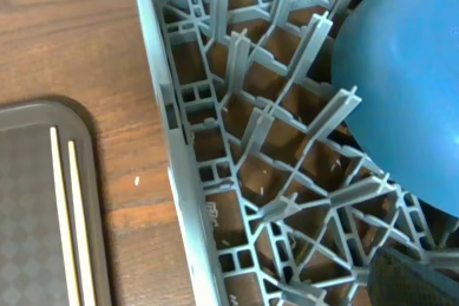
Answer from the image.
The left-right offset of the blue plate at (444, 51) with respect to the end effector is 15.5 centimeters to the right.
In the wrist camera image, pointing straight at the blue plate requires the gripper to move up.
